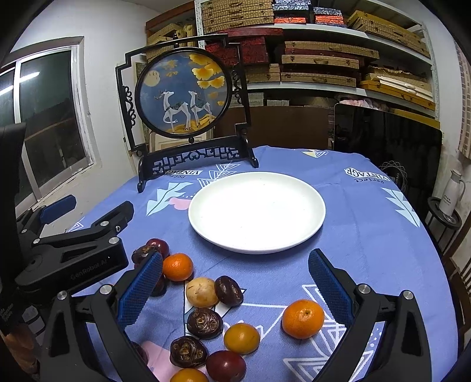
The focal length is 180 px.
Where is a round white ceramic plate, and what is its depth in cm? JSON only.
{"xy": [257, 212], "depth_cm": 35.4}
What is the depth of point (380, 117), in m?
0.786
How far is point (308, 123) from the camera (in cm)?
107.3
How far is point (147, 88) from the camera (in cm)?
42.9
